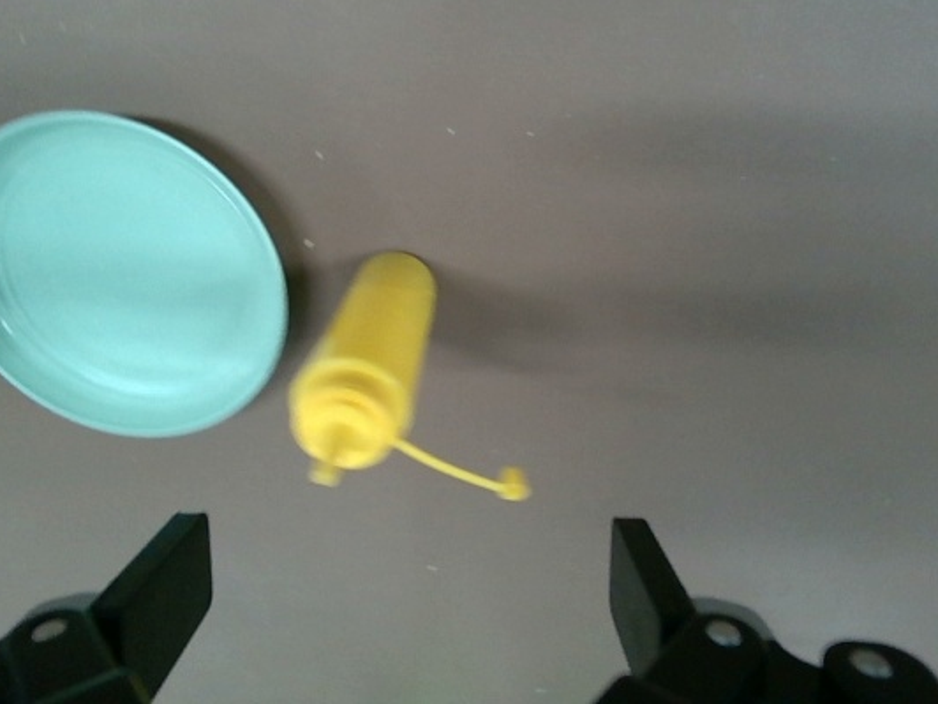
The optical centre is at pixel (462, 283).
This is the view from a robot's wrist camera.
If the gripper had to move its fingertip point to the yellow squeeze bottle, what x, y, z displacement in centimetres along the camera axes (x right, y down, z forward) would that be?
-3.1, -2.0, 10.1
